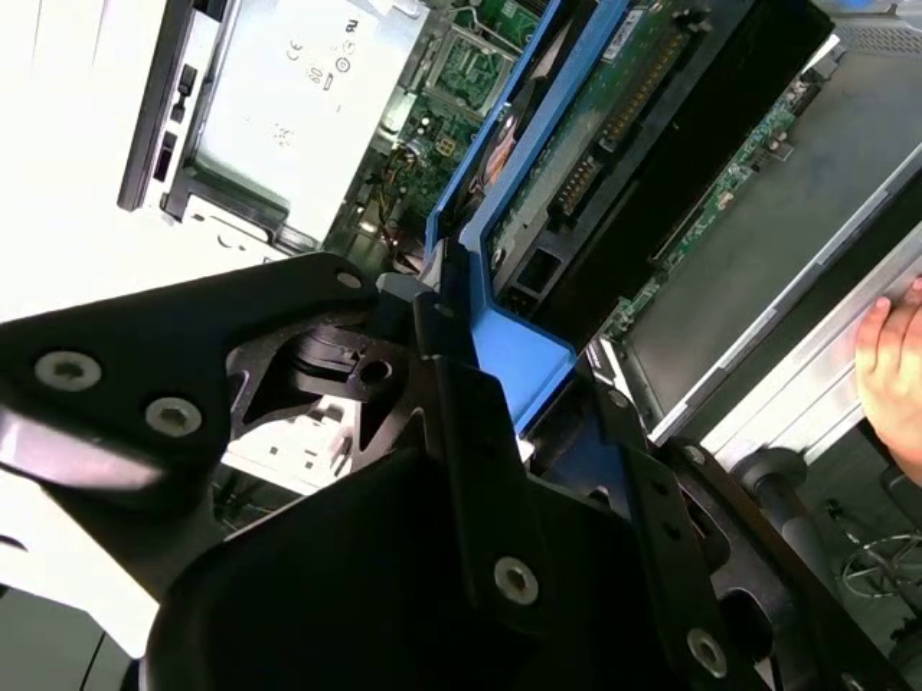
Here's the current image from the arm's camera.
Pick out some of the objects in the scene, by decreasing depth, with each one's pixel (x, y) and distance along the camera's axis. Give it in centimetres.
1. green circuit board: [742, 167], 42.2 cm
2. green circuit board: [441, 124], 40.9 cm
3. green circuit board: [641, 52], 11.6 cm

